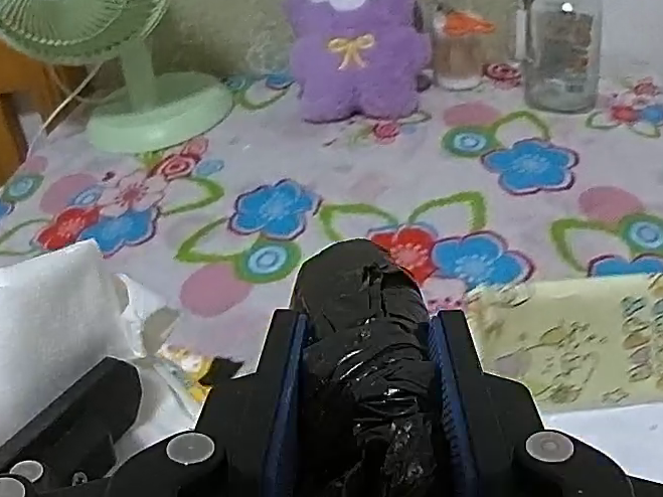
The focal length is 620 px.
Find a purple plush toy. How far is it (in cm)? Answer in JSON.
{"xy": [362, 48], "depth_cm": 59.6}
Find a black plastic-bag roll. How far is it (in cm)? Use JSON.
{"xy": [373, 494], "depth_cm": 8.9}
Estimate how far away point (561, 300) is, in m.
0.259
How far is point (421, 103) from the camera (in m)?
0.643
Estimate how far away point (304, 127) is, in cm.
62.4
